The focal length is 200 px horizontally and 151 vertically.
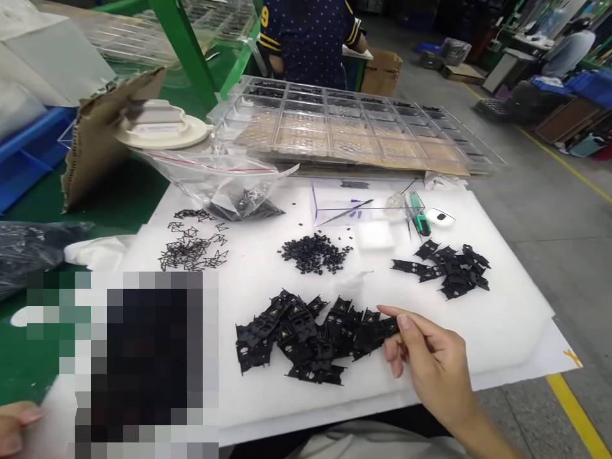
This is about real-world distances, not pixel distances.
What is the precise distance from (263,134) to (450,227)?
1.270 ft

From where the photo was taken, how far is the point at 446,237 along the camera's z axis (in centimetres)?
30.6

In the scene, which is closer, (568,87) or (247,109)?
(247,109)

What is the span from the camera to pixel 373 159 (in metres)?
0.345

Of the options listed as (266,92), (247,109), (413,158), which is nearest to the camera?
(413,158)

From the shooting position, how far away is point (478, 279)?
24.7 cm

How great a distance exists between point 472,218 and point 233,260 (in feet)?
1.369

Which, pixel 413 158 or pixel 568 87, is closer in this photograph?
pixel 413 158

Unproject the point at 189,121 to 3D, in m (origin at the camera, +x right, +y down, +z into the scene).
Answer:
(-0.133, -0.171, 0.283)

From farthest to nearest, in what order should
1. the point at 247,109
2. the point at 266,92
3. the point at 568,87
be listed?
the point at 568,87 > the point at 266,92 > the point at 247,109

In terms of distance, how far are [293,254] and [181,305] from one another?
0.131m

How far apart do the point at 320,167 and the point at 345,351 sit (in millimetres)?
396

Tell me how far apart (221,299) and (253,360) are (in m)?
0.093

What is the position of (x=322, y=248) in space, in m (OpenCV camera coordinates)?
(0.026, 0.037, 0.302)

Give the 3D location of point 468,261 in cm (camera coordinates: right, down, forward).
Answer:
(24.9, 6.5, 26.7)

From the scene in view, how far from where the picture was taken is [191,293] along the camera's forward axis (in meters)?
0.248

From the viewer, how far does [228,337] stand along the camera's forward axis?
25.7 centimetres

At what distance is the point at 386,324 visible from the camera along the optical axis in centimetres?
20.6

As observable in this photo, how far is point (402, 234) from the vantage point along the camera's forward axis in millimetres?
317

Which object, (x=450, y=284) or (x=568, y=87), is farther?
(x=568, y=87)

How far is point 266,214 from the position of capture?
321mm

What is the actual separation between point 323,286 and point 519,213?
6.006ft

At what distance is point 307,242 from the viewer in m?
0.306
